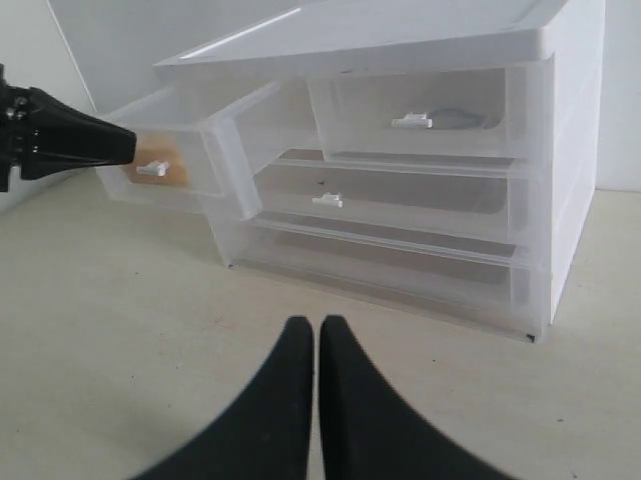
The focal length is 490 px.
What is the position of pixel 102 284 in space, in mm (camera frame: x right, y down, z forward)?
(-271, 82, 623)

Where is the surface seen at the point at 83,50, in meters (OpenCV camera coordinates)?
(-0.453, -0.325, 0.959)

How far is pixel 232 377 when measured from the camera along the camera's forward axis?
42.8 centimetres

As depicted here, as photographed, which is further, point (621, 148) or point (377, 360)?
point (621, 148)

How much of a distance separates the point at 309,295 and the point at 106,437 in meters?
0.217

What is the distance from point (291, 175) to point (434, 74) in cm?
17.6

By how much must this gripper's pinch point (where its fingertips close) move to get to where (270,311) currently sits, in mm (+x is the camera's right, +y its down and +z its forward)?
(-48, 62, 380)

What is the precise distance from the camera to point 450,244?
1.336 feet

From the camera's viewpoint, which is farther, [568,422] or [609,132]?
[609,132]

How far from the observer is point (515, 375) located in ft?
1.213

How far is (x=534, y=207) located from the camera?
0.352 m

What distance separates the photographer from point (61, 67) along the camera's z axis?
987 millimetres

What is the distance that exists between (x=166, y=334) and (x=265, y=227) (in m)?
0.148

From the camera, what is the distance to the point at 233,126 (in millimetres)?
440

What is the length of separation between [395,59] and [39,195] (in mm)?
919

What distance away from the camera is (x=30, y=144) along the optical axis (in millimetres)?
308

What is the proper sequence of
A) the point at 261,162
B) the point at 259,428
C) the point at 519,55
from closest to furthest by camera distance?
1. the point at 259,428
2. the point at 519,55
3. the point at 261,162

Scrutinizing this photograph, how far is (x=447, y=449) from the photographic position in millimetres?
66

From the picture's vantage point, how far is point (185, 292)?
0.566 meters

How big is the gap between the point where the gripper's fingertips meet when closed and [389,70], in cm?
25.3

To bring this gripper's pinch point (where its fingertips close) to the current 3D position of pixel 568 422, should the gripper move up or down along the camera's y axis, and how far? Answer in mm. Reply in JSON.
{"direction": "down", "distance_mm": 102}

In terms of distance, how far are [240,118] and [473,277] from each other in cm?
24.9

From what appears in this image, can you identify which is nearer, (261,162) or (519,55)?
(519,55)

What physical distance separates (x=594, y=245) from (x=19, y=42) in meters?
0.992

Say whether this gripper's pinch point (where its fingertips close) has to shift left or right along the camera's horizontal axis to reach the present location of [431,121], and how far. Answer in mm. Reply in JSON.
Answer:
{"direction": "right", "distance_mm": 81}

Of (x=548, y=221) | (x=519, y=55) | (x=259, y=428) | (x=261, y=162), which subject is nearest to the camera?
(x=259, y=428)

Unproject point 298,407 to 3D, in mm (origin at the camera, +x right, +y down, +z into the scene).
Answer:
(-3, 29, 77)
